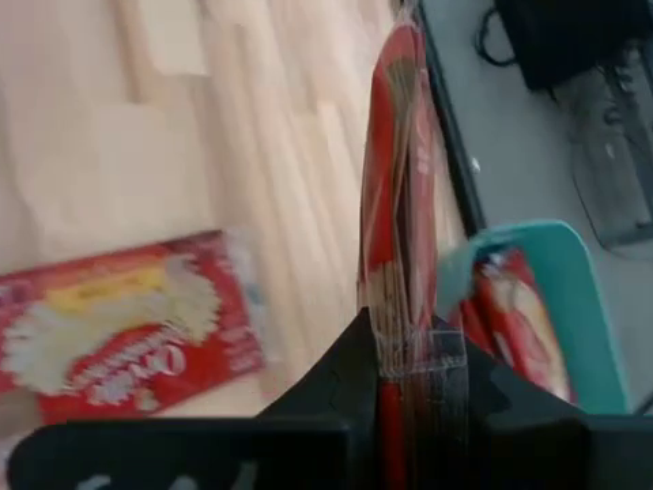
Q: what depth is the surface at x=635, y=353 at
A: 243.7 cm
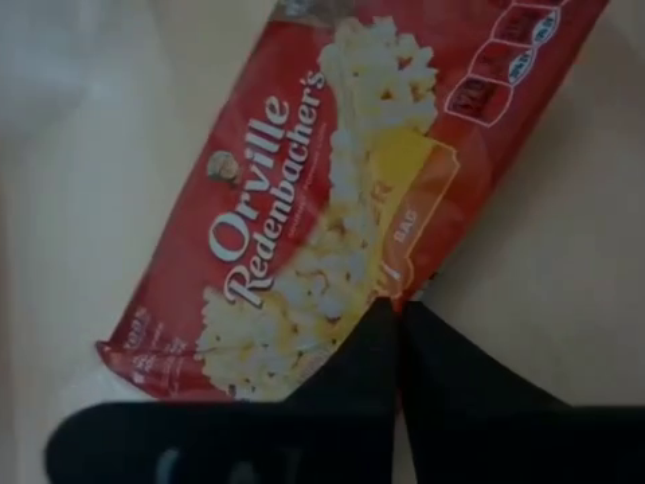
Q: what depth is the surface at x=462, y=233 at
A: 9.7 cm
